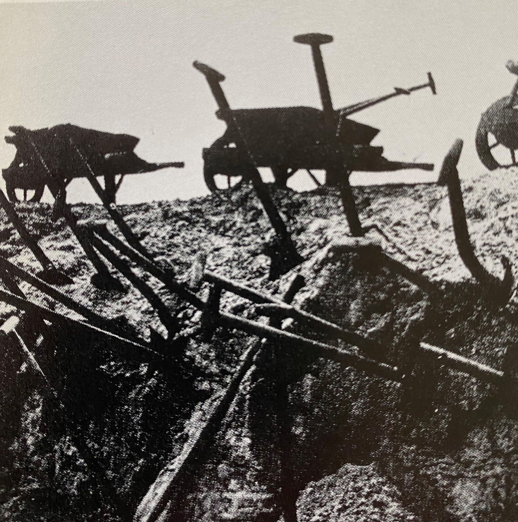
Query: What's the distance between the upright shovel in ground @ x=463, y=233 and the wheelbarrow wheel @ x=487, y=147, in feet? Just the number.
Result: 1.9
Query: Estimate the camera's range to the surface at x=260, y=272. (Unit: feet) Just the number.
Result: 9.2
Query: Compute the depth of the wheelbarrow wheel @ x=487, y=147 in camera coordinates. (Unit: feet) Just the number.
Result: 9.5
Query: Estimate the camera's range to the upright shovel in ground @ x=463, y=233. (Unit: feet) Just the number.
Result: 9.1
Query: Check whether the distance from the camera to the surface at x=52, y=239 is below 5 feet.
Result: No.
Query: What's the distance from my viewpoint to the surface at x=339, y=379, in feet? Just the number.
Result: 8.9
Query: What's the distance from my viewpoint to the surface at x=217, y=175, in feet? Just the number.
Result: 9.4
